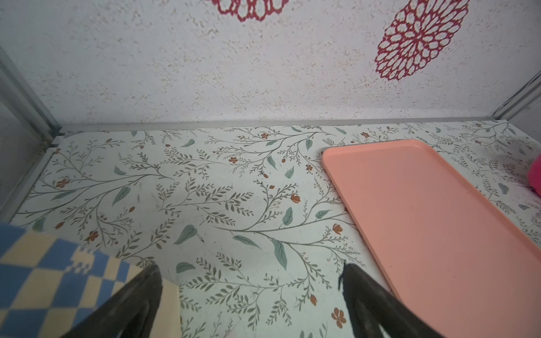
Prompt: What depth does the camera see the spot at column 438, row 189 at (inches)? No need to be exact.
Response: Maybe 14 in.

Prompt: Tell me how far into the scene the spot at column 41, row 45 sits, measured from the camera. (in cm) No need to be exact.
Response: 29 cm or so.

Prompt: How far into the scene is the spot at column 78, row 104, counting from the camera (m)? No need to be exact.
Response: The camera is 0.36 m from the spot at column 78, row 104.

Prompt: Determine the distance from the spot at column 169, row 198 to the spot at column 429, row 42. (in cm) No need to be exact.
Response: Close to 59 cm.

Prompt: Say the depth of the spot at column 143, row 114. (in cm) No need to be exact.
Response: Somewhere near 39 cm.

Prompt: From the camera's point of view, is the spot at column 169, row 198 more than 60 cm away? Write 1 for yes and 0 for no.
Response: 0

